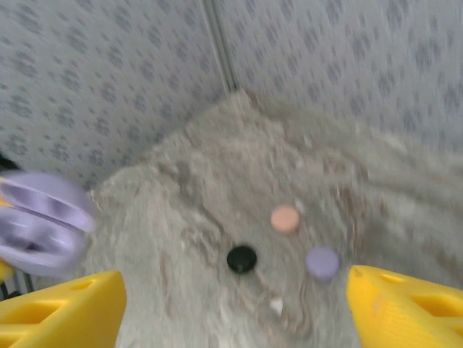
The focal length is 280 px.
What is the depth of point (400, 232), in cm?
43.4
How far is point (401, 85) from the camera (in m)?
0.526
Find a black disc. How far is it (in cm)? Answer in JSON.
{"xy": [241, 259], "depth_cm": 44.7}
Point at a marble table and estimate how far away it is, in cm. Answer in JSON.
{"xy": [218, 181], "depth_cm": 61.4}
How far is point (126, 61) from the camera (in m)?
0.700
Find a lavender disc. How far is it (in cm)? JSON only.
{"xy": [322, 262], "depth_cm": 41.2}
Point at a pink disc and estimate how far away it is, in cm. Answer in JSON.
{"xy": [286, 217], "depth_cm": 48.3}
